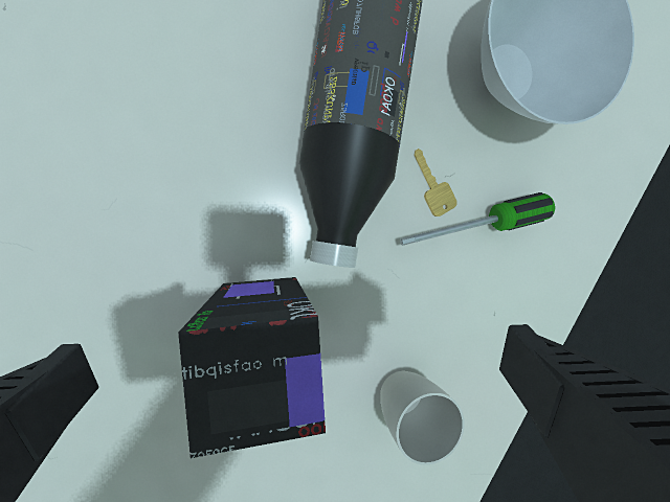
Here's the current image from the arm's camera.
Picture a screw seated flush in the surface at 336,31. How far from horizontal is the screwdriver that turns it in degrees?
44
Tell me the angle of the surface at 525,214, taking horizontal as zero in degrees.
8
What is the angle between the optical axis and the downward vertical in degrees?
12
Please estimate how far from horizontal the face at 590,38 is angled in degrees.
58
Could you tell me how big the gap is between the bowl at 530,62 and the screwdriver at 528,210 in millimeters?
54
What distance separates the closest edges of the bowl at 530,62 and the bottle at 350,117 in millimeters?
41
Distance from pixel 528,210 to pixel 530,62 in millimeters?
124
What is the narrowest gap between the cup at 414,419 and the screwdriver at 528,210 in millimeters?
96
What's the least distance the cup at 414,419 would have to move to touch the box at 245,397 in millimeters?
70
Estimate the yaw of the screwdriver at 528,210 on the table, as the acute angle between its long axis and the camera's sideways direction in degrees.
13
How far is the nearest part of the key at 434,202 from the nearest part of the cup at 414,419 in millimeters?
122
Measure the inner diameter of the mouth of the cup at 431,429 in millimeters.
45
